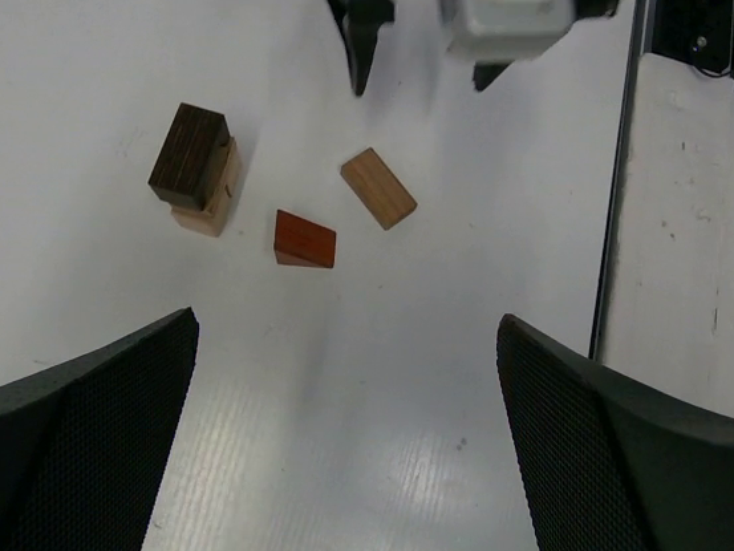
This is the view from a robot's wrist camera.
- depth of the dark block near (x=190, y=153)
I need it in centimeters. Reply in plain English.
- Around 32.4 centimetres.
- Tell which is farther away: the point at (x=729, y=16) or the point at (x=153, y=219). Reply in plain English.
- The farther one is the point at (x=729, y=16).
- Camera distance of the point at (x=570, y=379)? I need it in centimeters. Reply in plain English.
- Close to 9.6 centimetres.
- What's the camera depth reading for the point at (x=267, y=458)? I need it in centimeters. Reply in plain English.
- It's 35.7 centimetres away.
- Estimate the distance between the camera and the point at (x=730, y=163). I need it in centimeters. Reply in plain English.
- Roughly 46.0 centimetres from the viewpoint.
